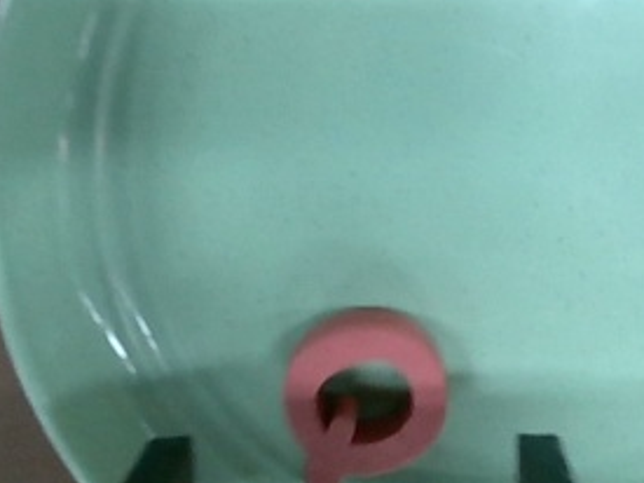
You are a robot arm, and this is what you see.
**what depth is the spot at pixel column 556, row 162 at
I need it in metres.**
0.170 m

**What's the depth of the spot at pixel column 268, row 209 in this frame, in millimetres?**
178 mm

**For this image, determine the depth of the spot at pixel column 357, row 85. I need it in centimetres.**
17.0 cm

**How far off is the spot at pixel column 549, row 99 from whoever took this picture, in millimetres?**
167 mm

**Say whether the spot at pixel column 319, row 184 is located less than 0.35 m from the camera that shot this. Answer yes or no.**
yes

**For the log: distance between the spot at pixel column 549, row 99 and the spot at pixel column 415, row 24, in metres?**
0.029 m

